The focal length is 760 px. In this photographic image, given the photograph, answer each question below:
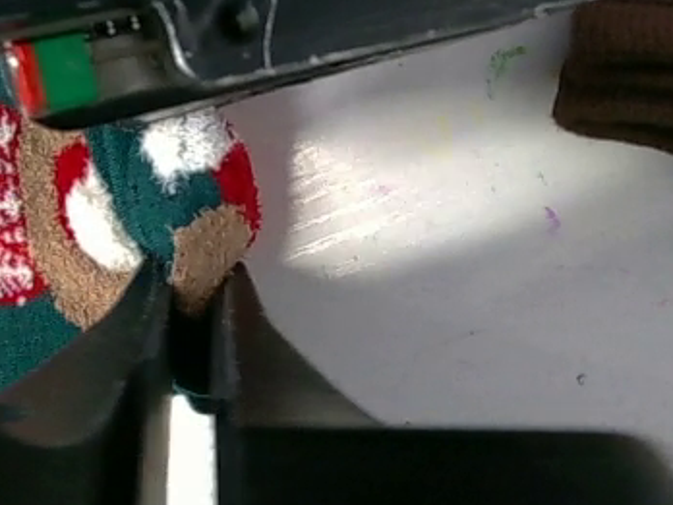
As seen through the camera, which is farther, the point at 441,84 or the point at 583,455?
the point at 441,84

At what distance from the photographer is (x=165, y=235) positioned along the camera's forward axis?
0.421 ft

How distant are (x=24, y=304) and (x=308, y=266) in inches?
2.28

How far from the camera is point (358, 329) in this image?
0.15m

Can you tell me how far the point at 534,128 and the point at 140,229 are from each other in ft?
0.24

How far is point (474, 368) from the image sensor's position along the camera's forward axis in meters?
0.15

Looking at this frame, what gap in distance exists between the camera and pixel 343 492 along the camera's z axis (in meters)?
0.03

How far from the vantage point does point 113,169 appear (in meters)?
0.13

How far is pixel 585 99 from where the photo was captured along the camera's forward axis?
0.13m

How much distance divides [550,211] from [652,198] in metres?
0.02

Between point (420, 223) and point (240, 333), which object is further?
point (420, 223)

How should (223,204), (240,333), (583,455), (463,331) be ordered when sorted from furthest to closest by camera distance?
(463,331)
(223,204)
(240,333)
(583,455)

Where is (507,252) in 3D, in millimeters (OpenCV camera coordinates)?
(31, 0, 145)

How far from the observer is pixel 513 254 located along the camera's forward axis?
144mm

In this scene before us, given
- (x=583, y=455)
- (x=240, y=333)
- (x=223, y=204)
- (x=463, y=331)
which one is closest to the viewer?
(x=583, y=455)

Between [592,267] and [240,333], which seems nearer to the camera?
[240,333]

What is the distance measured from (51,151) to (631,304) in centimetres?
11.1

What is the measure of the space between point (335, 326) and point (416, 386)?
0.02 m

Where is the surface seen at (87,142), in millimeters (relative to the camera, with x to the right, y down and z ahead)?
(-47, -21, 137)

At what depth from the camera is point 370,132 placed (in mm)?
145

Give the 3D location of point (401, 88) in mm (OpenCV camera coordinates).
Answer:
(12, -31, 143)

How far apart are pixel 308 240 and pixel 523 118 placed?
0.05 meters

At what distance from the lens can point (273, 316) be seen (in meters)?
0.15
